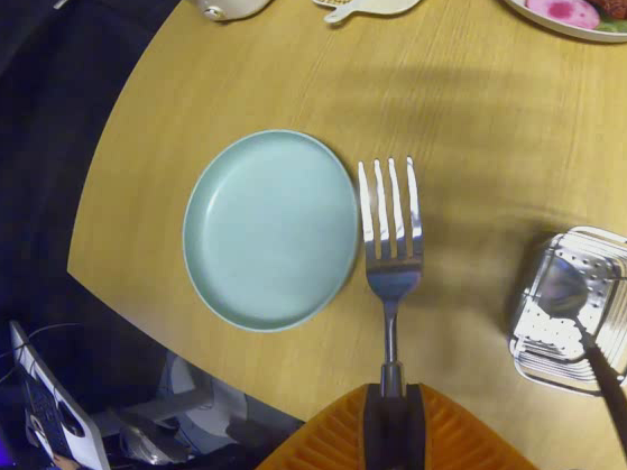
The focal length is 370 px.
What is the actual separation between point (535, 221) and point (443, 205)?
79mm

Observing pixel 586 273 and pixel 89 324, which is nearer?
pixel 586 273

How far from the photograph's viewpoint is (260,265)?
36.5 centimetres

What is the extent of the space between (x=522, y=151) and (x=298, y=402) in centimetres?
34.4

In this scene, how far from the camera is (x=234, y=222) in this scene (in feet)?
1.26

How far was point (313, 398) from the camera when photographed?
330 millimetres

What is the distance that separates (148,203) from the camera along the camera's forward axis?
0.46 m

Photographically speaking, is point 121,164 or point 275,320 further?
point 121,164

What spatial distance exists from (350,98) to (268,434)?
1.51 m

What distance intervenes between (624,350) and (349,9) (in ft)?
1.61

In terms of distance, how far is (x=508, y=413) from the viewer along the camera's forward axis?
0.795ft

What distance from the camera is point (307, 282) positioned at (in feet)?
1.11

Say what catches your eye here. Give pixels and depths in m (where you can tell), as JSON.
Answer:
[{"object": "wire cutlery holder", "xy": [593, 306]}, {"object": "pale green plate", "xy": [268, 228], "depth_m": 0.365}, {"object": "silver fork", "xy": [394, 277], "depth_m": 0.149}, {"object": "round wooden table", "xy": [501, 131], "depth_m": 0.276}]

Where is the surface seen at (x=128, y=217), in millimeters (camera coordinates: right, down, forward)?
(-270, -31, 484)

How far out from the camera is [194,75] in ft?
1.56

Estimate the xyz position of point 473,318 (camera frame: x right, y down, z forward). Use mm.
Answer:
(127, 77, 268)

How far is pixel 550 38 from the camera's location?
262 millimetres

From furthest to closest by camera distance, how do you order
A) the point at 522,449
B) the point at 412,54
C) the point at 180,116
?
1. the point at 180,116
2. the point at 412,54
3. the point at 522,449
